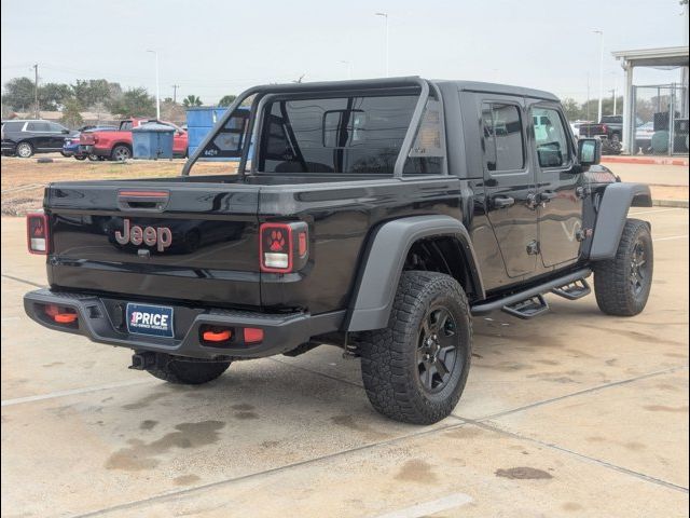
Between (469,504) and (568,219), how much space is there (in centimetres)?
323

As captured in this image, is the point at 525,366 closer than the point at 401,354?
No

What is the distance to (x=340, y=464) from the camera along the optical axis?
3986 millimetres

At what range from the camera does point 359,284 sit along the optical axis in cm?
415

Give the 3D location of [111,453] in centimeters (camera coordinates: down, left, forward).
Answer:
(95, 114, 417)

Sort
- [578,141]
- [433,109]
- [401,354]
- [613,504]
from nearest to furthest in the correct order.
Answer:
[613,504], [401,354], [433,109], [578,141]

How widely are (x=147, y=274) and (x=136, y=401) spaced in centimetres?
118

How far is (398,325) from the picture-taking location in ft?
13.9

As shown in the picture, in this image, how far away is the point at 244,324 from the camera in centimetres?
376

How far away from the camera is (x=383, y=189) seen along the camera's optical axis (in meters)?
4.27

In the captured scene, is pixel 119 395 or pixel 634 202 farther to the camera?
pixel 634 202

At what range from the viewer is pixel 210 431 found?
14.7 ft

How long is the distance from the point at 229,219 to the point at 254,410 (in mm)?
1423

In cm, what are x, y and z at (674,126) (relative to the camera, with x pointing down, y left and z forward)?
(-441, -1101, 2859)

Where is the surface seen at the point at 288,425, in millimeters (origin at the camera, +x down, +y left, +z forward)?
(887, 301, 4555)

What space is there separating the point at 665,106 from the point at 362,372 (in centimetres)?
2803

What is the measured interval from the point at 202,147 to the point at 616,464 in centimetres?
332

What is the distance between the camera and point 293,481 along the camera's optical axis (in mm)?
3793

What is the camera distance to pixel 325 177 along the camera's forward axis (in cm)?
539

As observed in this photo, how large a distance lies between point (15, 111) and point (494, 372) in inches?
2994

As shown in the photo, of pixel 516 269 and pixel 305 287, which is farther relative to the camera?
pixel 516 269

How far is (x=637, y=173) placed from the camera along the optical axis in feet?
78.0

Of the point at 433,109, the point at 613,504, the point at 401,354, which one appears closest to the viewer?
the point at 613,504
